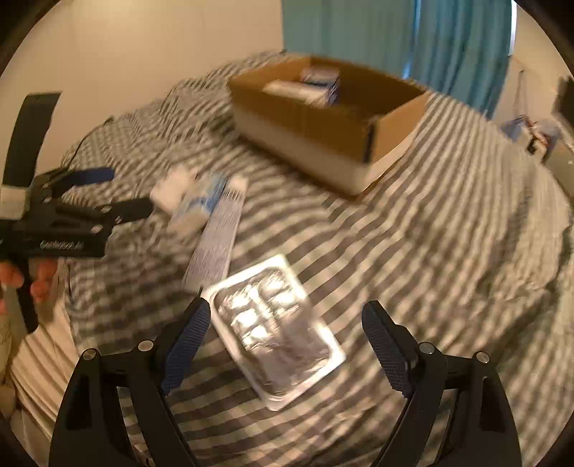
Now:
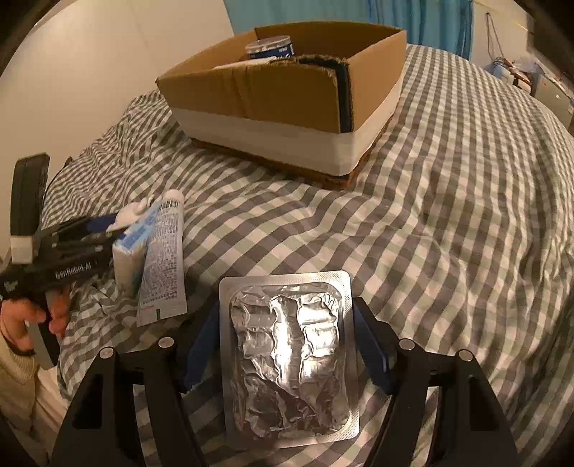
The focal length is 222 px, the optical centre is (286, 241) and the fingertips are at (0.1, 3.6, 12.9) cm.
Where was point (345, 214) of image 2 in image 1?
[351, 220]
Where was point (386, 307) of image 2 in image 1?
[368, 286]
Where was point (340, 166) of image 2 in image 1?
[355, 187]
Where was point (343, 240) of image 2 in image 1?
[347, 235]
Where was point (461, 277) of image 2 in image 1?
[423, 279]
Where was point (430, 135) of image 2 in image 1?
[428, 176]
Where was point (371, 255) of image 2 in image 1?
[363, 250]
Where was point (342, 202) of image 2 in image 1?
[350, 211]
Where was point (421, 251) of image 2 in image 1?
[398, 256]
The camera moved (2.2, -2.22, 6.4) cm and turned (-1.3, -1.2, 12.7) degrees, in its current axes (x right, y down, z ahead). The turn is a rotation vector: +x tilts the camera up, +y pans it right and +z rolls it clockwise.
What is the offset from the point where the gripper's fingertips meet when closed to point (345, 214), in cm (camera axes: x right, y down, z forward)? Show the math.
Match in image 1: (351, 220)
Lens distortion: small
Corrected for the turn = (351, 220) rotated by (1.3, 1.2, -12.7) degrees = (349, 200)
Parallax in y = 200 - 214 = -14 px
Pixels from centre = 200 - 241 = -41 px
Depth = (focal length * move down - pixels from centre * move ahead) / parallax = (222 * (-2.22) - (-41) * 6.4) / (-14) = (-492.84 - (-262.4)) / (-14) = -230.44 / (-14) = 16.5 cm
Right of the camera = (x - centre x) * depth / focal length = (345 - 286) * 16.5 / 222 = 4.4 cm
Down from the camera = (y - centre y) * depth / focal length = (214 - 241) * 16.5 / 222 = -2.0 cm
From the fingertips = (right, down, depth) - fingertips = (4.4, -2.0, 16.5) - (0.1, 3.6, 12.9) = (4.3, -5.6, 3.6) cm
Between the fingers? no
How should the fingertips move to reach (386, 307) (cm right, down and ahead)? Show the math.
Match in image 1: (368, 286)
Lens distortion: too large to triangulate
Estimated depth ≈ 11.5 cm
Right of the camera ≈ 5.8 cm
Down from the camera ≈ 3.8 cm
From the fingertips = (right, down, depth) - fingertips = (5.8, 3.8, 11.5) - (0.1, 3.6, 12.9) = (5.7, 0.2, -1.4) cm
Between the fingers? no
